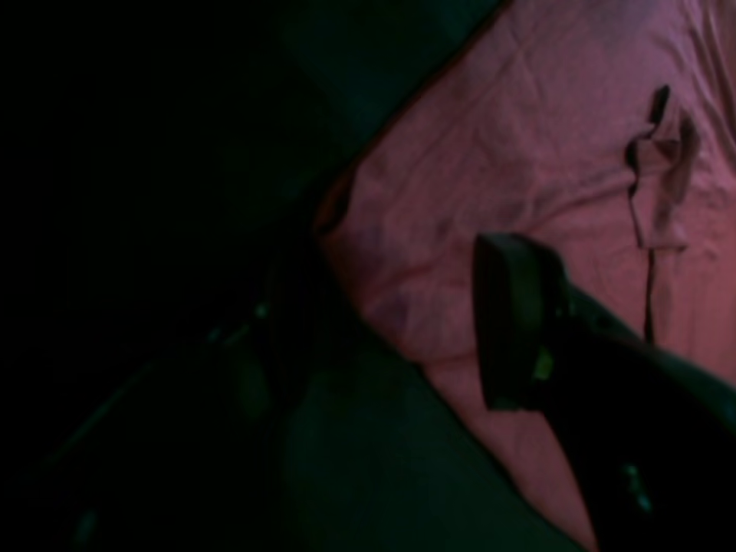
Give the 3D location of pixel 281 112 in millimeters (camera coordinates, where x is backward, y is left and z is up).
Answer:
(-116, 23, 44)

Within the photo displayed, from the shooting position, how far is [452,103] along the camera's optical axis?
5.94 inches

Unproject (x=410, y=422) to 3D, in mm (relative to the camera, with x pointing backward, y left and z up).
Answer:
(-146, -15, -52)

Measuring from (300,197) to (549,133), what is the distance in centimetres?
13.5

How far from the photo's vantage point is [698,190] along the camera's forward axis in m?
0.34

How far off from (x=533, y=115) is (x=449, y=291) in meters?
0.09

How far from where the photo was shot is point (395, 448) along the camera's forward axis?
0.14 metres

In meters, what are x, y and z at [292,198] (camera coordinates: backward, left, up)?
(-0.119, 0.021, 0.021)

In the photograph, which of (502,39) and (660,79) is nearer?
(502,39)

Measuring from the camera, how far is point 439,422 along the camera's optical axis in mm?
154

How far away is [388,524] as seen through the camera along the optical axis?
142 millimetres

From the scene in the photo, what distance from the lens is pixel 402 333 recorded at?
0.460 feet

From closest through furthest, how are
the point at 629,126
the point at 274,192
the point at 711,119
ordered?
the point at 274,192
the point at 629,126
the point at 711,119

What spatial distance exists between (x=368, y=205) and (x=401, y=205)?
1.3 cm

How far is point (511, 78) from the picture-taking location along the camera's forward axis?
0.17 m

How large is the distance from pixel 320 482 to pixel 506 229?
119 mm

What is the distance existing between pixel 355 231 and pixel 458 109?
65mm

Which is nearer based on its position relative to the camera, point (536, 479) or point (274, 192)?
point (274, 192)

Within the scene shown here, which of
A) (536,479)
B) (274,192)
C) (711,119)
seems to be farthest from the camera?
(711,119)

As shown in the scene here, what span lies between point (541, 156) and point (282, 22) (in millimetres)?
128

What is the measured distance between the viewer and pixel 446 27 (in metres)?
0.15

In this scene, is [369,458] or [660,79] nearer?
[369,458]

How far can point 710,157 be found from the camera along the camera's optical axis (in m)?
0.35
